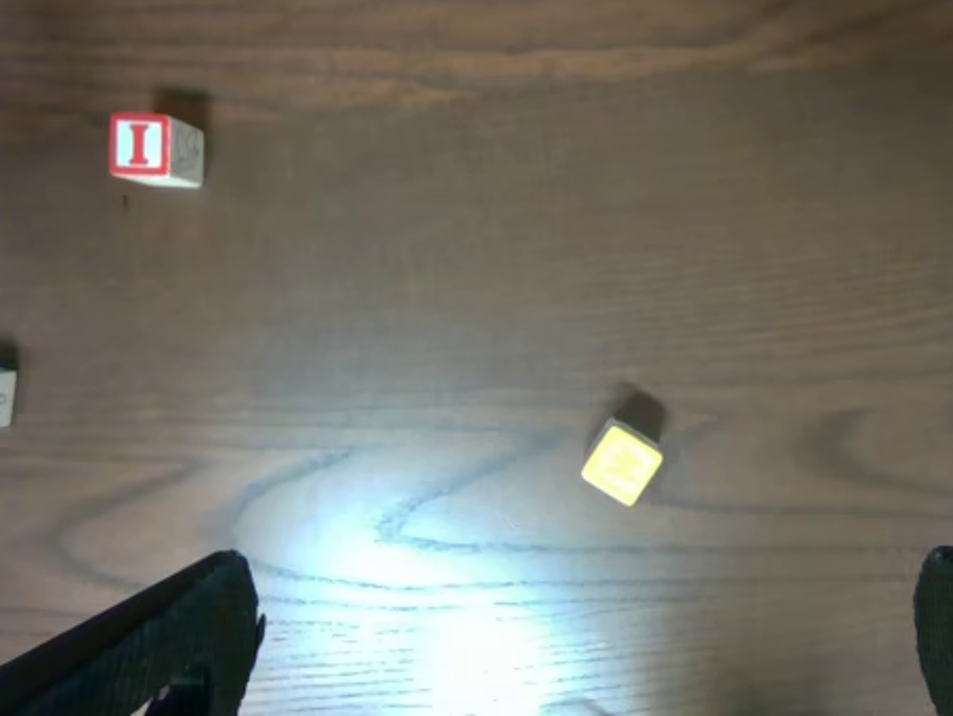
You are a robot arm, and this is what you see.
1. Is the block located at (156, 145) still farther away than 0.14 m along the line the tool tip is pointing?
A. Yes B. No
A
2. Relative to my fingertips, how far to the side is the block located at (156, 145)?
A. left: 0.21 m B. right: 0.21 m
A
